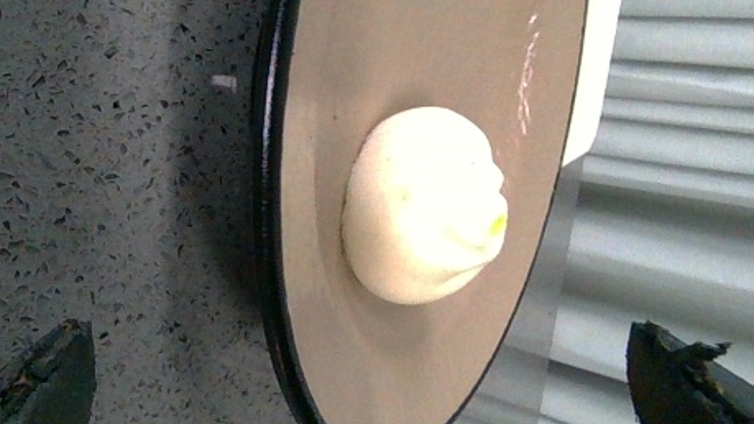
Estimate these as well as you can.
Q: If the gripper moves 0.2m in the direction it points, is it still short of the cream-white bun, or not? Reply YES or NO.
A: NO
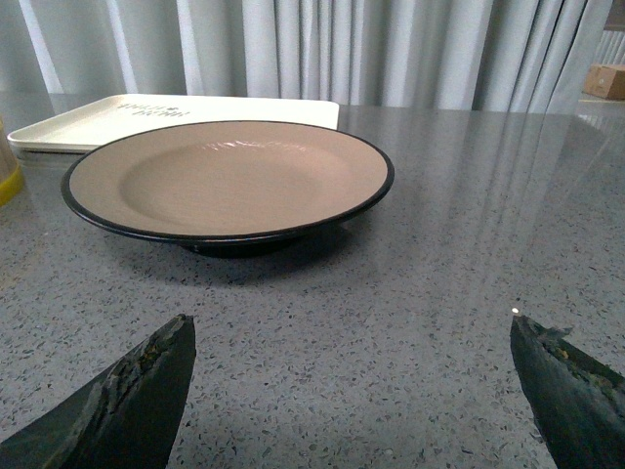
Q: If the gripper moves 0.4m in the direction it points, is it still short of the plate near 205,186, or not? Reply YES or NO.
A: NO
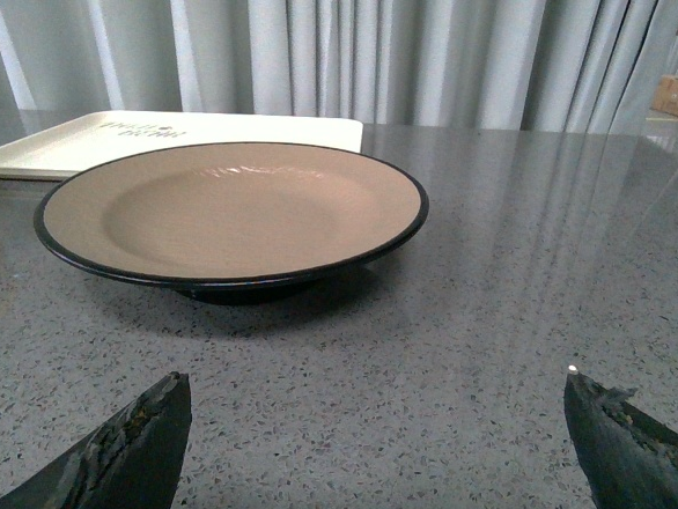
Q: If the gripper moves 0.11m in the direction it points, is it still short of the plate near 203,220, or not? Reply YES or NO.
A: YES
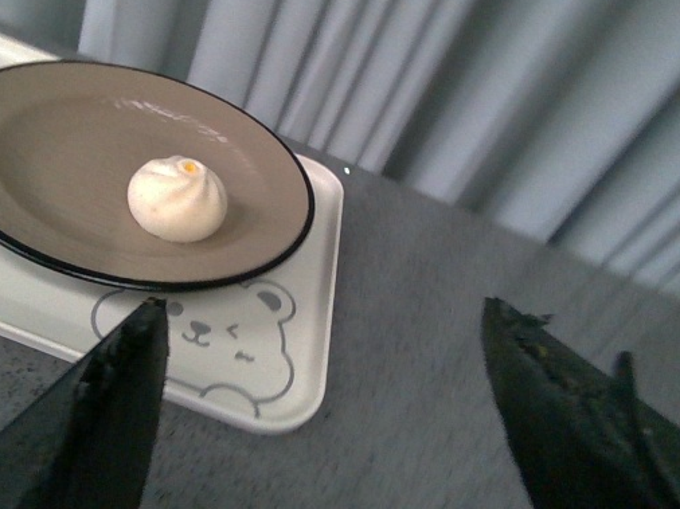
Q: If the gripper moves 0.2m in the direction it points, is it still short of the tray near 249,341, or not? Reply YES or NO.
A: NO
